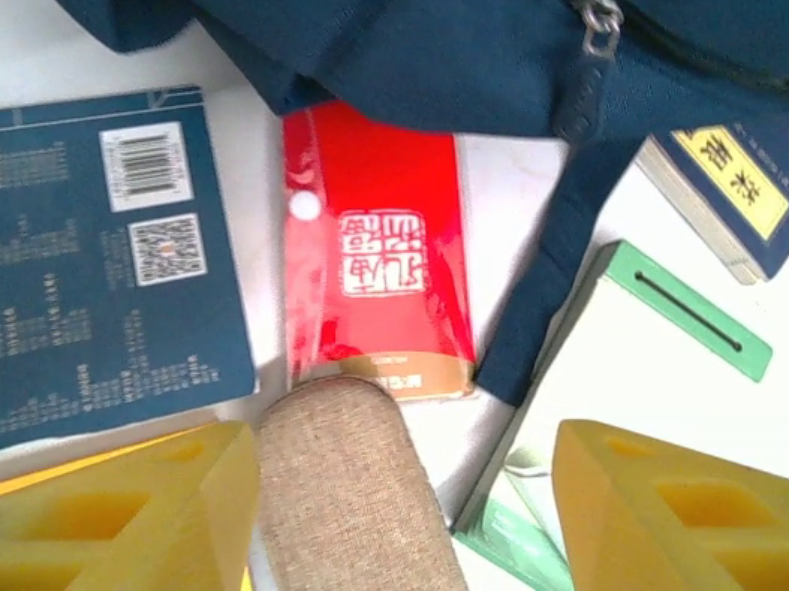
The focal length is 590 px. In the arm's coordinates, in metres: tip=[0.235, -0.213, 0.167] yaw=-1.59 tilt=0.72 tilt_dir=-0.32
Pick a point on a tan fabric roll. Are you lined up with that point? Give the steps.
Tan fabric roll: at (352, 473)
Where the gripper would land if lowered straight down: (320, 409)
Error right in the image ≈ 0.011 m
Error up in the image ≈ -0.021 m
Image right, in the arm's axes = (cos(yaw), sin(yaw)) = (cos(-1.59), sin(-1.59)) = (-0.019, -1.000)
Image up, in the arm's axes = (-sin(yaw), cos(yaw)) = (1.000, -0.019)
Move = error right × image right + error up × image up = 0.011 × (-0.019, -1.000) + (-0.021) × (1.000, -0.019) = (-0.021, -0.011) m
Target = tip + move = (0.235, -0.213) + (-0.021, -0.011) = (0.214, -0.224) m
Length of the move = √((-0.021)² + (-0.011)²) = 0.024 m
Lined up (within 0.02 m)? 0.024 ≥ 0.02, so no
